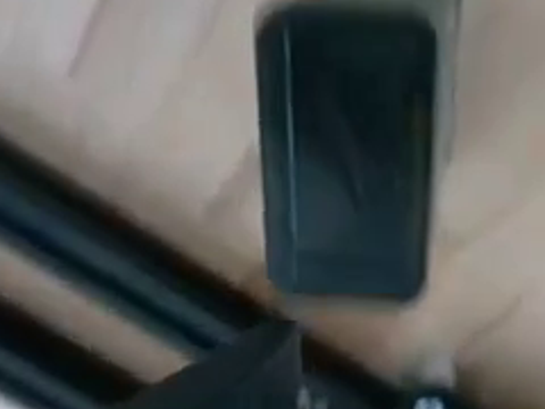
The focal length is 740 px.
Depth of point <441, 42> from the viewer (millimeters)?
124 millimeters
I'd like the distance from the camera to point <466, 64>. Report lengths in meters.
0.198 meters
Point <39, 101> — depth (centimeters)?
23.9 centimeters
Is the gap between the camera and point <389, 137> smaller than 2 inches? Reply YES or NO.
NO
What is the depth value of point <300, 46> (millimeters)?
125 millimeters
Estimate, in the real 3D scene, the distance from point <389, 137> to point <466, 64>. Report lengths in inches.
3.3 inches
